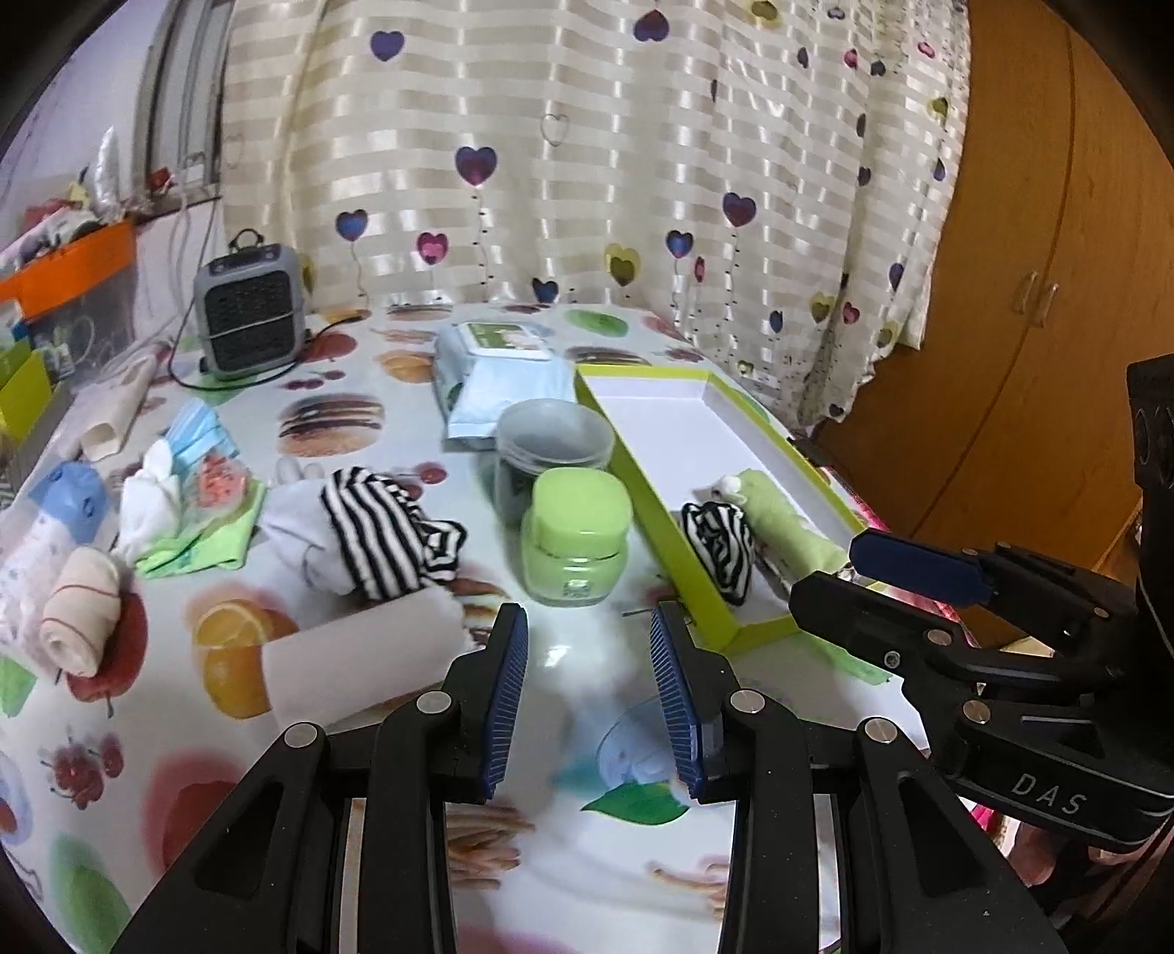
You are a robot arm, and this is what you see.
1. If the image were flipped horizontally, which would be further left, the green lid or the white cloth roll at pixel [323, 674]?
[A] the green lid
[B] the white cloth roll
A
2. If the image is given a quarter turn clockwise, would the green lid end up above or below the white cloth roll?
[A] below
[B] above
A
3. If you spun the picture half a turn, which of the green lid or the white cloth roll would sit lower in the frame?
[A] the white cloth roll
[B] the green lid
B
